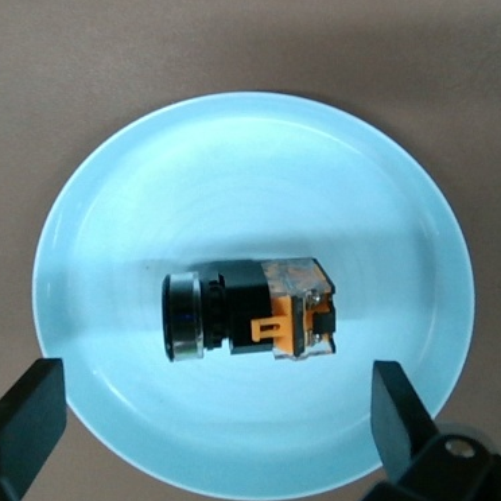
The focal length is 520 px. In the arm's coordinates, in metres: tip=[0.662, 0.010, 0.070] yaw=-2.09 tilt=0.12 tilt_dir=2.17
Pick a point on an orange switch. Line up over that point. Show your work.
Orange switch: at (247, 315)
Spot straight below the gripper: (228, 337)
Gap right in the picture ≈ 0.008 m
Gap up in the picture ≈ 0.009 m
Picture right, in the arm's axes = (cos(yaw), sin(yaw)) = (cos(-2.09), sin(-2.09)) = (-0.496, -0.868)
Picture up, in the arm's axes = (-sin(yaw), cos(yaw)) = (0.868, -0.496)
Move = gap right × picture right + gap up × picture up = 0.008 × (-0.496, -0.868) + 0.009 × (0.868, -0.496) = (0.004, -0.011) m
Goal = tip + move = (0.662, 0.010) + (0.004, -0.011) = (0.666, -0.001) m
Distance to move = √(0.004² + (-0.011)²) = 0.012 m
Lined up to begin with (within 0.02 m)? 0.012 < 0.02, so yes
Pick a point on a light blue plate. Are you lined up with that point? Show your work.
Light blue plate: at (354, 174)
Spot straight below the gripper: (228, 337)
Gap right in the picture ≈ 0.050 m
Gap up in the picture ≈ 0.058 m
Picture right, in the arm's axes = (cos(yaw), sin(yaw)) = (cos(-2.09), sin(-2.09)) = (-0.496, -0.868)
Picture up, in the arm's axes = (-sin(yaw), cos(yaw)) = (0.868, -0.496)
Move = gap right × picture right + gap up × picture up = 0.050 × (-0.496, -0.868) + 0.058 × (0.868, -0.496) = (0.026, -0.072) m
Goal = tip + move = (0.662, 0.010) + (0.026, -0.072) = (0.688, -0.062) m
Distance to move = √(0.026² + (-0.072)²) = 0.077 m
Lined up (within 0.02 m)? 0.077 ≥ 0.02, so no
